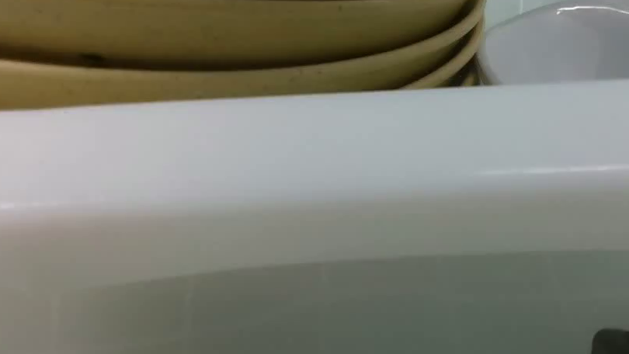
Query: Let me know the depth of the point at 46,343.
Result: 16.7 cm
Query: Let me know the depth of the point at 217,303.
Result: 15.7 cm
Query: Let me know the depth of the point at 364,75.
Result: 18.0 cm
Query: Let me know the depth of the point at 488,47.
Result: 23.4 cm
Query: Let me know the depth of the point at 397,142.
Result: 13.0 cm
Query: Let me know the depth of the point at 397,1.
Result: 17.6 cm
